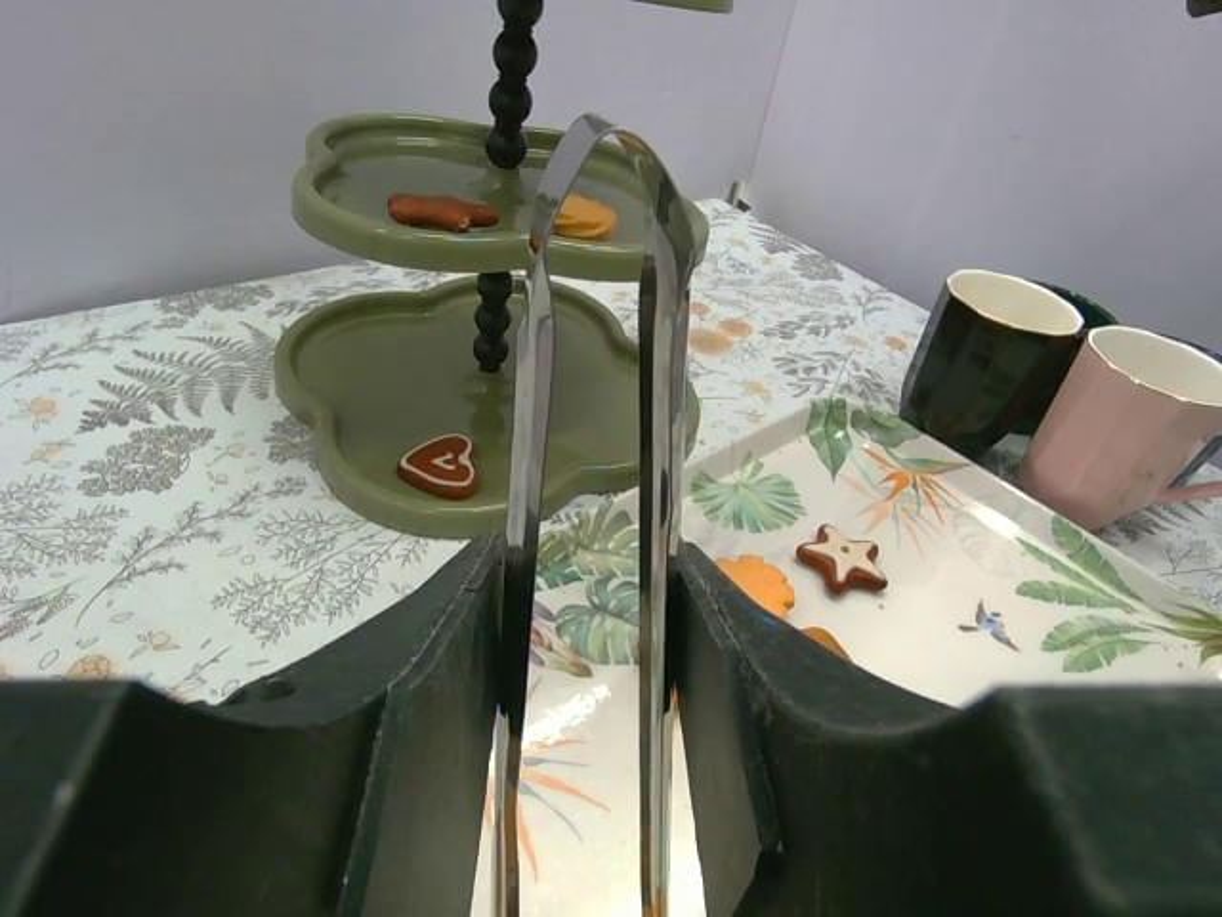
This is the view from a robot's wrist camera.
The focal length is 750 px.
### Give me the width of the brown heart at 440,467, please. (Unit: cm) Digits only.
4.3

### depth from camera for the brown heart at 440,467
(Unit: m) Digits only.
0.427

